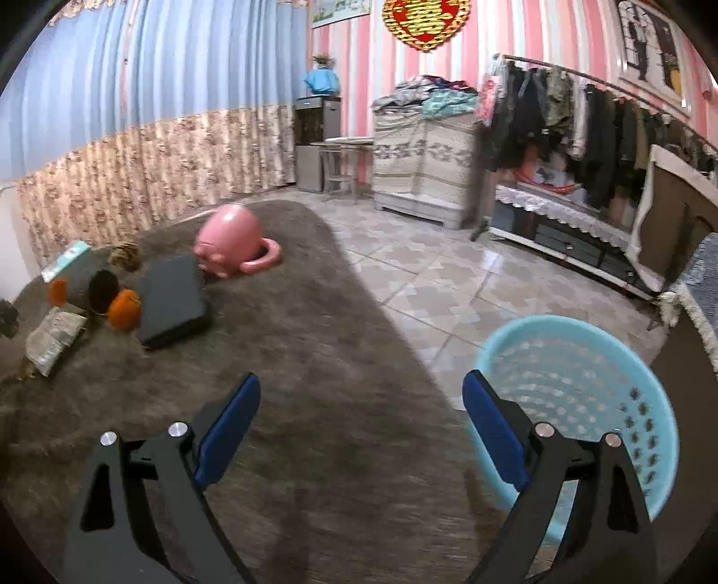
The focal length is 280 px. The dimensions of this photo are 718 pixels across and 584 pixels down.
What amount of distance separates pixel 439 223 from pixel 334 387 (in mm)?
1974

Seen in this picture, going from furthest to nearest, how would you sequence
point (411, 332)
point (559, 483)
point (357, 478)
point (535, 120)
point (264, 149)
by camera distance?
1. point (264, 149)
2. point (535, 120)
3. point (411, 332)
4. point (357, 478)
5. point (559, 483)

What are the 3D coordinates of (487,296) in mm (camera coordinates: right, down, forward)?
(591, 7, 1190)

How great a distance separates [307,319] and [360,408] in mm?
104

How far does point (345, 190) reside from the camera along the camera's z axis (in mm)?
2605

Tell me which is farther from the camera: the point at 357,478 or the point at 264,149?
the point at 264,149

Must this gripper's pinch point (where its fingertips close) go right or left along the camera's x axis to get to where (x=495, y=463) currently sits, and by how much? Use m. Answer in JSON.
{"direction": "right", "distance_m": 0.044}

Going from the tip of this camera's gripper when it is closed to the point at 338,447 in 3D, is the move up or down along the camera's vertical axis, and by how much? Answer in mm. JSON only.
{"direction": "down", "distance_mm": 54}

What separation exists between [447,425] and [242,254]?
26.8cm

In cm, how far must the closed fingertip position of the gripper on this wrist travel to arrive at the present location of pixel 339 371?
7.2

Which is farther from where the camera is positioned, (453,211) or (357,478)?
(453,211)

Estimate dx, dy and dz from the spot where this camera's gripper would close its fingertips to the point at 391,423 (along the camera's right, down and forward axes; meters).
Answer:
(0.019, 0.044, 0.030)

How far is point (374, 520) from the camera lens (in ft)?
0.361

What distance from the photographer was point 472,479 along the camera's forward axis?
127 mm

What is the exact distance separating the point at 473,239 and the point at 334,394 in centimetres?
179.4

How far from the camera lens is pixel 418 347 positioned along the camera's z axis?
91.7 cm

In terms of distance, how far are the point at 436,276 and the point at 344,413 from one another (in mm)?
1227

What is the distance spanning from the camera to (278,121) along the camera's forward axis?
237.6 centimetres

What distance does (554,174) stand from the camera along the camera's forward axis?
1.533 meters

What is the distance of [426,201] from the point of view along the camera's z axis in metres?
1.855

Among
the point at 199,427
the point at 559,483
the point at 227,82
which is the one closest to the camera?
the point at 559,483

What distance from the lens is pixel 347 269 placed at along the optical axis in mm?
332

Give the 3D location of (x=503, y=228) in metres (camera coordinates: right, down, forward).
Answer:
(1.004, -0.464, 1.711)

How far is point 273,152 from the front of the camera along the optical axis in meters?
2.523

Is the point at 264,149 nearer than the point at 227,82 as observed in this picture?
No

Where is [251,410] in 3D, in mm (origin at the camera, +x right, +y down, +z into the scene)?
(-43, 45, 96)

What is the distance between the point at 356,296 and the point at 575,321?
25.4 cm
